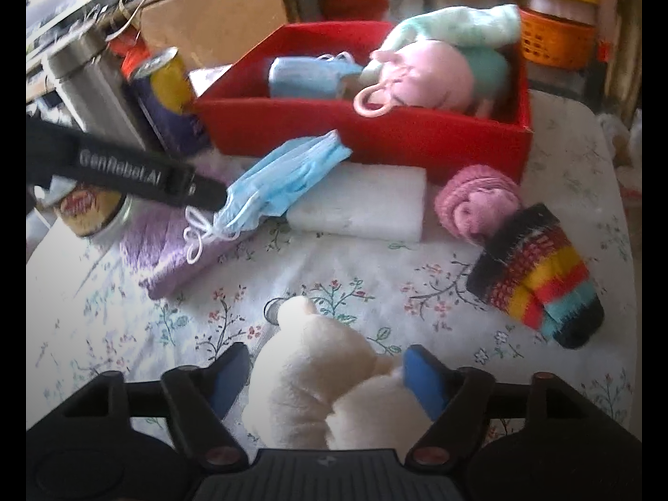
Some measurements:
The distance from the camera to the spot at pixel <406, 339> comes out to 21.5 cm.
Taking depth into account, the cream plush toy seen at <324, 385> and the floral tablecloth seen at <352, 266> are 13.0 cm apart.
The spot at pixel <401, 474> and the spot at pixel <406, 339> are 16.9 cm apart.
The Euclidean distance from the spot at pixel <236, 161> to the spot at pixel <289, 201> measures 11.7 cm.
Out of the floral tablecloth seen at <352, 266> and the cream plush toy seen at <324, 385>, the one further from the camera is the floral tablecloth.
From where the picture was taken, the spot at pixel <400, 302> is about 22.9 cm away.
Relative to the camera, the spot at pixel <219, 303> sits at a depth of 25.1 cm.
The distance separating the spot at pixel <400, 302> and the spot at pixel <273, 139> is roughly 18.1 cm.
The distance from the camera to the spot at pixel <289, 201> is 25.5 cm.
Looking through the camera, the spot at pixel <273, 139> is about 30.3 cm away.
